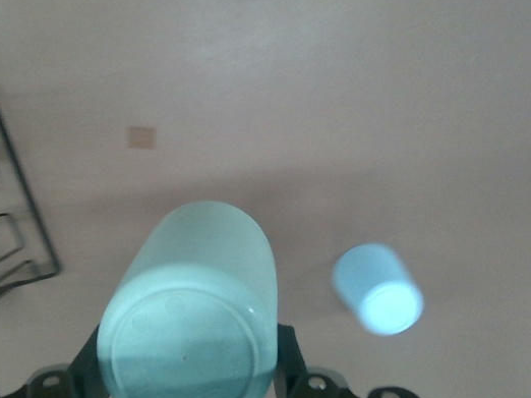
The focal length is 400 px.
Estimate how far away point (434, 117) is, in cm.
41.1
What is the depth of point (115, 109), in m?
0.424
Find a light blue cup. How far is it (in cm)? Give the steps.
Pixel: (186, 336)
Opposite edges: (102, 320), (277, 320)
Apparent size = 277 − 102 = 175 px
Physical size ≈ 5.6 cm
Depth = focal length × physical size ÷ apparent size = 400 × 5.6 ÷ 175 = 12.8 cm
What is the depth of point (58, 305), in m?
0.483
